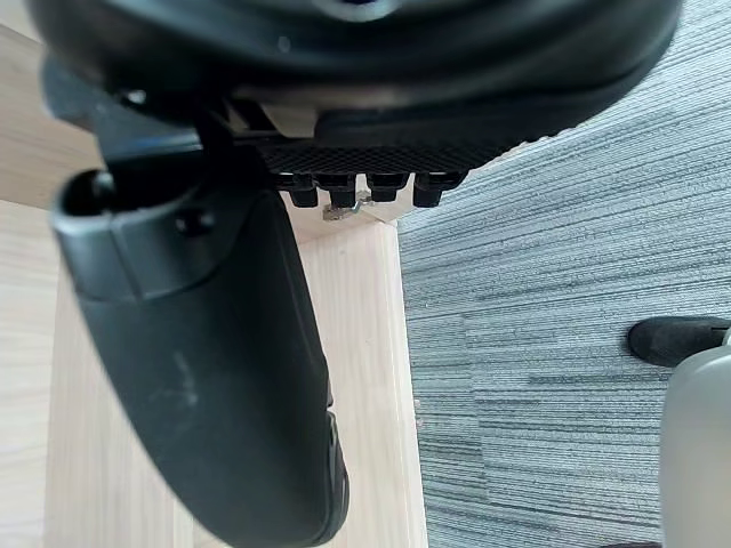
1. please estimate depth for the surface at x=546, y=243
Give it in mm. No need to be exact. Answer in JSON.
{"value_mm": 571}
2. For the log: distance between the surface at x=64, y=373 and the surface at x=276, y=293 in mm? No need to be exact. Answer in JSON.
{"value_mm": 453}
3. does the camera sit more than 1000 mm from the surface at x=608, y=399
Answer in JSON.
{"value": false}
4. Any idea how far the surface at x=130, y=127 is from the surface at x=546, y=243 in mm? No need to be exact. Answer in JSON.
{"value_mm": 615}
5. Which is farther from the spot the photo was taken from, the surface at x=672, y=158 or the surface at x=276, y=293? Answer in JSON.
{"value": "surface at x=672, y=158"}
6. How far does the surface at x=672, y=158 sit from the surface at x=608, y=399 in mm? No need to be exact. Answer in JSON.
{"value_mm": 360}
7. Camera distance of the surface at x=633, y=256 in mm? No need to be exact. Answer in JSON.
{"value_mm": 506}
